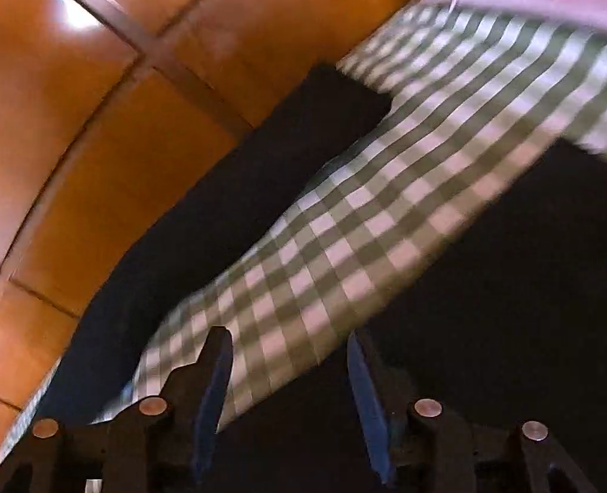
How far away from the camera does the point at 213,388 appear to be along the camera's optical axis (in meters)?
0.091

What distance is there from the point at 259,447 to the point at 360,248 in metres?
0.118

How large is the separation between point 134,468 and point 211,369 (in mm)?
41

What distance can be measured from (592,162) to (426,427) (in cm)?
14.5

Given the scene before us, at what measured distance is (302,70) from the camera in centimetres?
40.3

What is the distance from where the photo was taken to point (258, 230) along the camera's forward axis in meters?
0.267

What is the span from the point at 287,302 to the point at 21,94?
0.388 meters

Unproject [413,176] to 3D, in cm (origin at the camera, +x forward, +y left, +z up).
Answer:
(20.4, -6.4, 4.0)

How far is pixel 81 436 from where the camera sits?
67 mm

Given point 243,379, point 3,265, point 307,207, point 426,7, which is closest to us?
point 243,379

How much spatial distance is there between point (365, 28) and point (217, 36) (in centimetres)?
17.9

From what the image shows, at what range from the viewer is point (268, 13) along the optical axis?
0.351 metres

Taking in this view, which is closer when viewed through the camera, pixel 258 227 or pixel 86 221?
pixel 258 227

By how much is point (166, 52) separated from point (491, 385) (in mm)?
413

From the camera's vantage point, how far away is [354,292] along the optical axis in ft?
0.611

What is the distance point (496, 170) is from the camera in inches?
6.61

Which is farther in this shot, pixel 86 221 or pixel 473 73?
pixel 86 221

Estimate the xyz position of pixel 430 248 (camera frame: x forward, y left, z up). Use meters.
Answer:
(0.171, -0.062, -0.001)

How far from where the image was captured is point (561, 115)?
0.497 ft

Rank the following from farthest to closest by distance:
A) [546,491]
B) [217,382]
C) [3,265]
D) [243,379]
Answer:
[3,265]
[243,379]
[217,382]
[546,491]

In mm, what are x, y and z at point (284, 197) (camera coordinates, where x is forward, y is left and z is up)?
(265, 13, 35)

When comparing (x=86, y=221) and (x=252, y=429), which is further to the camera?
(x=86, y=221)

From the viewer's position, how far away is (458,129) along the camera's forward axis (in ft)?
0.653
